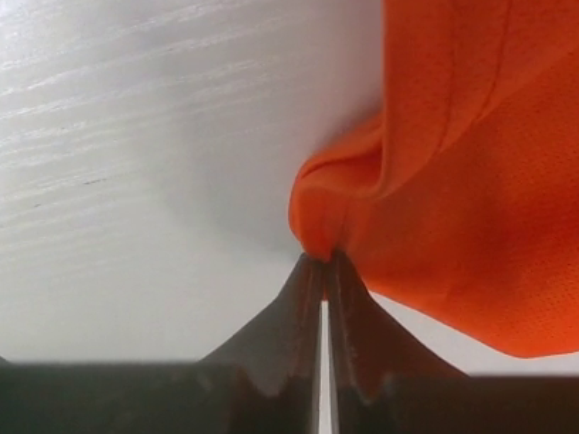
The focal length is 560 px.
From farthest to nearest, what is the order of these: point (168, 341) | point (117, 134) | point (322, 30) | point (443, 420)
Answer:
1. point (168, 341)
2. point (117, 134)
3. point (322, 30)
4. point (443, 420)

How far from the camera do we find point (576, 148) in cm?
11.5

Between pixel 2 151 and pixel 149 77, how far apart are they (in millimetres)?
43

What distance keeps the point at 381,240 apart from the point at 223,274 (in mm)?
48

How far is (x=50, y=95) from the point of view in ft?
0.382

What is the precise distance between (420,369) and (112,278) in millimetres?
112

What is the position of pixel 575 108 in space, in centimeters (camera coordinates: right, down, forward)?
(5.8, -2.2, 10.9)

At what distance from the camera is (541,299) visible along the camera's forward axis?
5.53 inches

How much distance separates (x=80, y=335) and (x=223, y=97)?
0.115 m

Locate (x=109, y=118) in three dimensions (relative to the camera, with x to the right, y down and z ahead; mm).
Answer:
(-38, -21, 120)

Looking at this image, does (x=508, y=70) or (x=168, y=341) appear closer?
(x=508, y=70)

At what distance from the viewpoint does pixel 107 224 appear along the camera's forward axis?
0.146 metres

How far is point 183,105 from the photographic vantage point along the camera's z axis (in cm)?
11.6

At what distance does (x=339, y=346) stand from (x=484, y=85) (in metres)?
0.057

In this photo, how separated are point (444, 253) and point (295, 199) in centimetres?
4.1

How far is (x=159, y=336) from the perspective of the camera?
0.616 ft

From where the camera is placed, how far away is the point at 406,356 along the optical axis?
8.2cm

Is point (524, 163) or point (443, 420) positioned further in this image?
point (524, 163)

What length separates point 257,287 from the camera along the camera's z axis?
0.536 ft

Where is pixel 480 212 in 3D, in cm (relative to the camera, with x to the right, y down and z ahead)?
(4.6, -0.1, 12.9)

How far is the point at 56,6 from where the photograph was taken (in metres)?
0.101

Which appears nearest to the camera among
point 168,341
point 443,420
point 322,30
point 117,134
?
point 443,420
